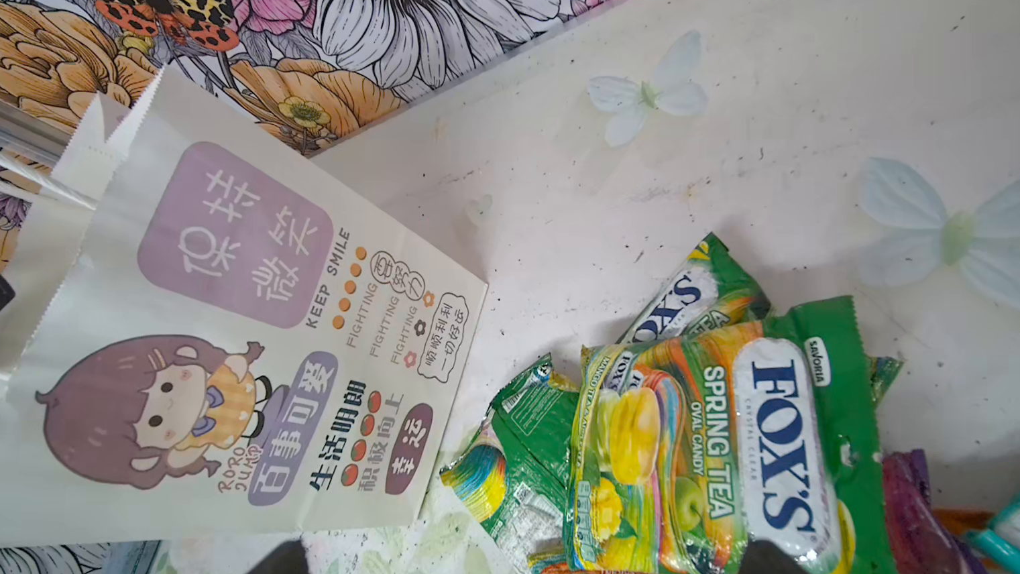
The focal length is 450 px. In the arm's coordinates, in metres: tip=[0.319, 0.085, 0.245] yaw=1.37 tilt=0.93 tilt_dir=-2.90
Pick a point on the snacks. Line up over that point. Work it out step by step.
Snacks: at (524, 436)
Where the gripper would land: (687, 514)
Offset right in the image ≈ -0.116 m
Offset up in the image ≈ 0.042 m
Image right, in the arm's axes = (cos(yaw), sin(yaw)) = (cos(1.37), sin(1.37)) = (0.199, 0.980)
Image up, in the arm's axes = (-sin(yaw), cos(yaw)) = (-0.980, 0.199)
Move = offset right · image right + offset up · image up = -0.116 · (0.199, 0.980) + 0.042 · (-0.980, 0.199) = (-0.064, -0.105) m
Target = tip + move = (0.319, 0.085) + (-0.064, -0.105) = (0.255, -0.020) m
Length of the move = √((-0.064)² + (-0.105)²) = 0.123 m
Lined up already (within 0.02 m)? 0.123 ≥ 0.02, so no
